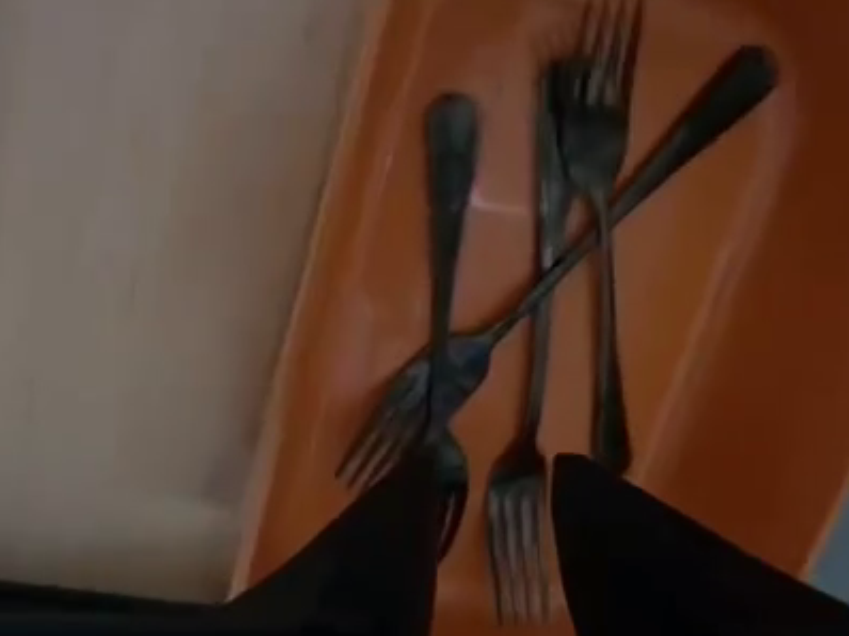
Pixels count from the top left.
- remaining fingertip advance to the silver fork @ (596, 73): 0.16 m
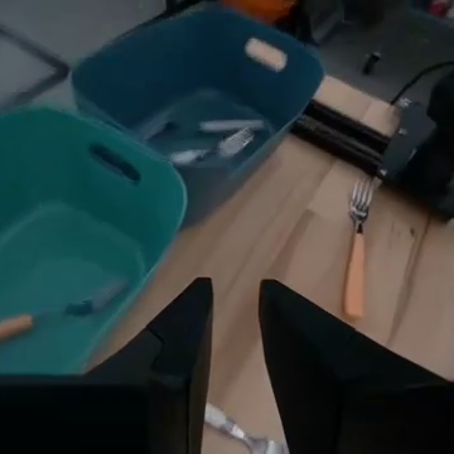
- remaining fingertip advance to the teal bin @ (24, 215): 0.30 m
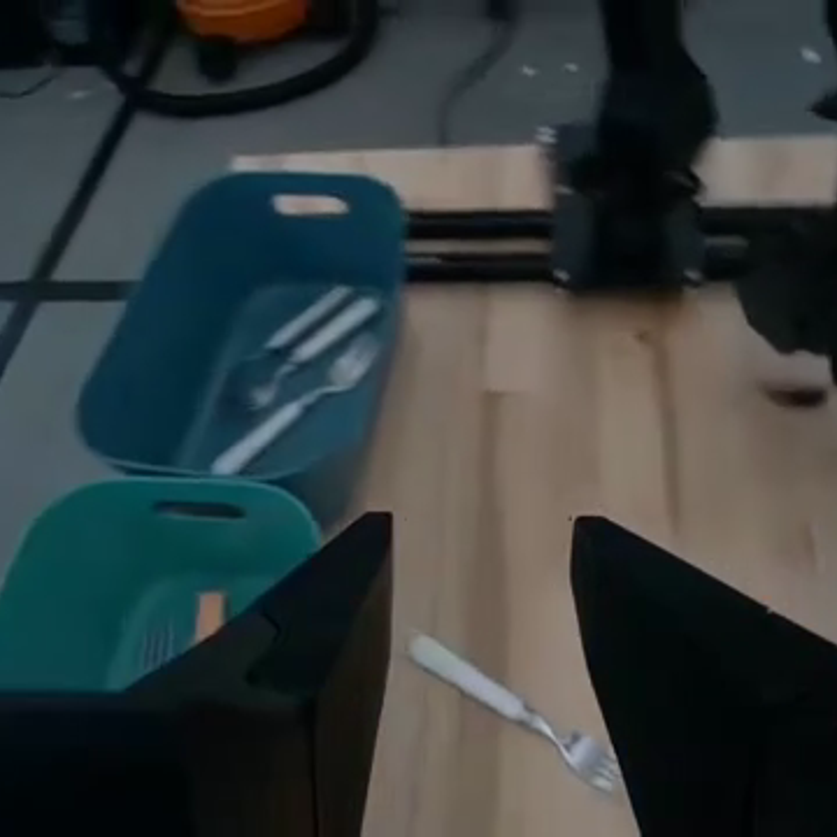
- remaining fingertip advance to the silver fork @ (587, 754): 0.26 m
